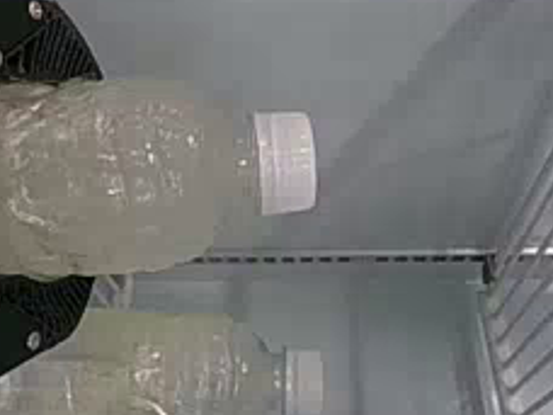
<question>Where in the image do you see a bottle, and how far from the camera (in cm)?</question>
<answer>(161, 384), 22.4 cm</answer>
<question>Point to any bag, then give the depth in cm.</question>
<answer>Not in frame.</answer>
